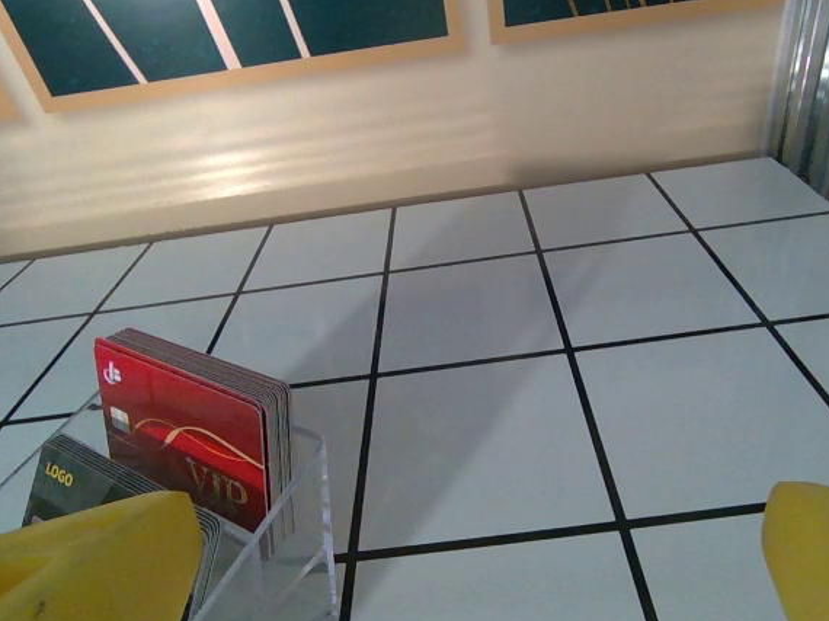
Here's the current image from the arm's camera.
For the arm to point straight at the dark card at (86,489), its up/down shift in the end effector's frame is 6 cm down.
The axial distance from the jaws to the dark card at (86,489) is 7 cm.
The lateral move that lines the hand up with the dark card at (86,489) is 12 cm to the left.
